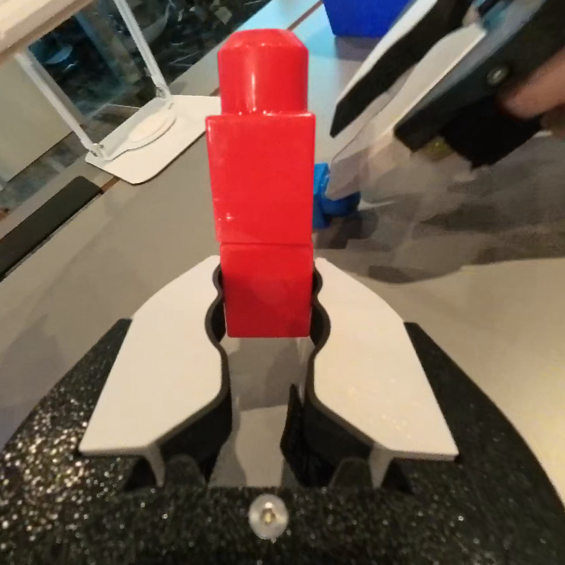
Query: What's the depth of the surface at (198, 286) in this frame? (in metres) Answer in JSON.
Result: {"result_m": 0.106}
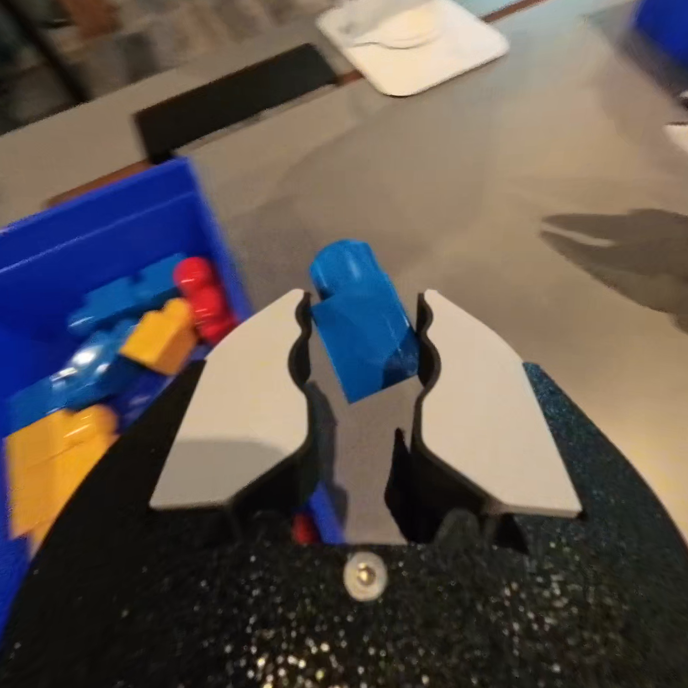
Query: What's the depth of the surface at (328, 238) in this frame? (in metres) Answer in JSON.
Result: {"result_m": 0.345}
